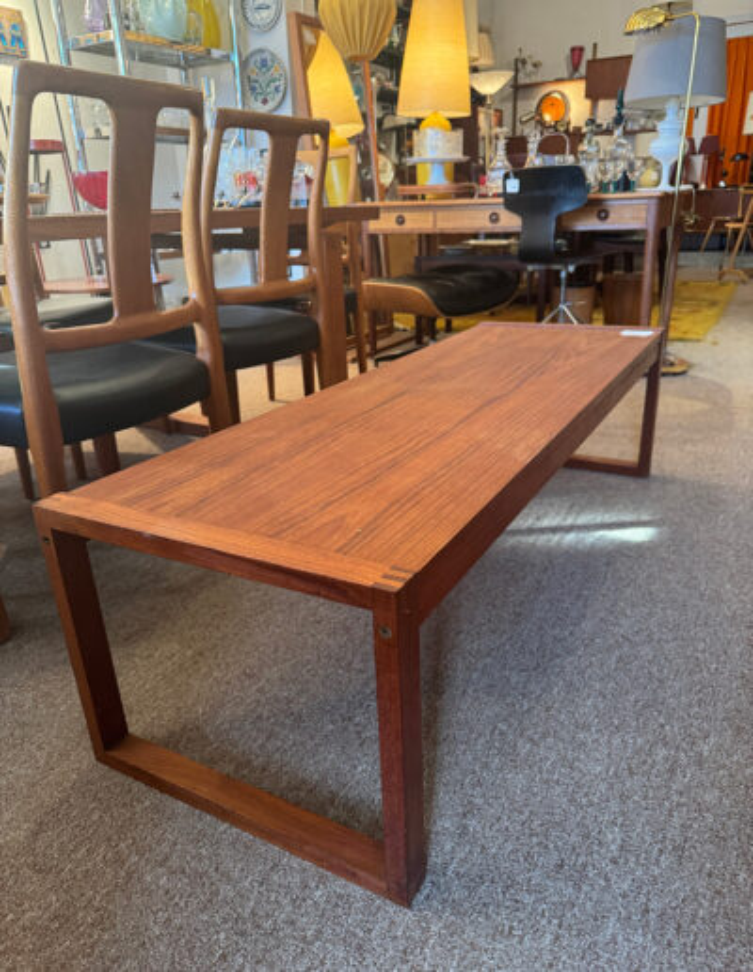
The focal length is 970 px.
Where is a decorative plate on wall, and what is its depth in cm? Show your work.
Location: (264, 80)
Edge pixels: (262, 48), (268, 110)
Size in pixels = √((268 − 262)² + (110 − 48)²) = 62 px
Actual size ≈ 27.3 cm
Distance = focal length × actual size ÷ size in pixels = 970 × 27.3 ÷ 62 = 427.1 cm
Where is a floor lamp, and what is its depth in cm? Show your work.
Location: (674, 81)
Edge pixels: (671, 372), (678, 14)
Size in pixels = √((678 − 671)² + (372 − 14)²) = 358 px
Actual size ≈ 119.1 cm
Distance = focal length × actual size ÷ size in pixels = 970 × 119.1 ÷ 358 = 322.7 cm
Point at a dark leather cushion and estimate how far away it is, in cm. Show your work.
Location: (253, 336)
Edge pixels: (151, 340), (317, 332)
Size in pixels = √((317 − 151)² + (340 − 332)²) = 166 px
Actual size ≈ 43.3 cm
Distance = focal length × actual size ÷ size in pixels = 970 × 43.3 ÷ 166 = 253.0 cm
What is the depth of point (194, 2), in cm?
365.1
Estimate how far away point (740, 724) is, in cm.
179.3
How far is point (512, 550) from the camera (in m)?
2.259
